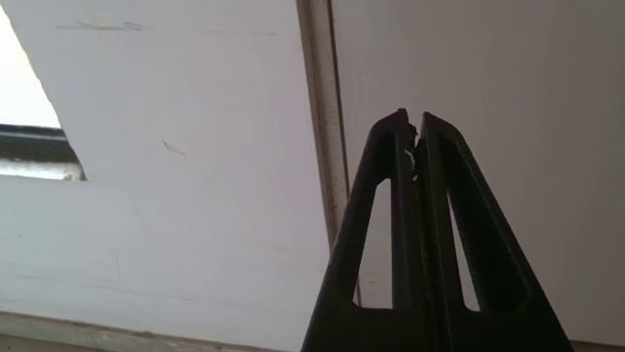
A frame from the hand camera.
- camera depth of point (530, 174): 814 millimeters.
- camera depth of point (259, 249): 1016 millimeters.
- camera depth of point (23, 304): 1333 millimeters.
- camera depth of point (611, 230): 845 millimeters.
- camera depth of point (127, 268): 1143 millimeters.
